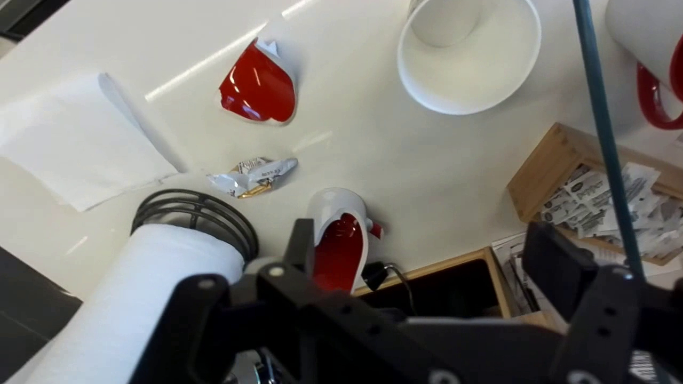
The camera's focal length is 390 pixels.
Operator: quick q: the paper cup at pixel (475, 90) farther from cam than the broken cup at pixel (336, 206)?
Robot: no
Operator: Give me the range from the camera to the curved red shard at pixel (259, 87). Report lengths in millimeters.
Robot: 370
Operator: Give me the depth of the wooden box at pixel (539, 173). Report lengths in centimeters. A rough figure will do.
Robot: 40
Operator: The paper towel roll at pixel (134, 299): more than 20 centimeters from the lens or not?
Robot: yes
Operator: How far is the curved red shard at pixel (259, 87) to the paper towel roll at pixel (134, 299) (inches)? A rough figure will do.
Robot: 9
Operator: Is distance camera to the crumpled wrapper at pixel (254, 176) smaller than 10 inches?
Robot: no
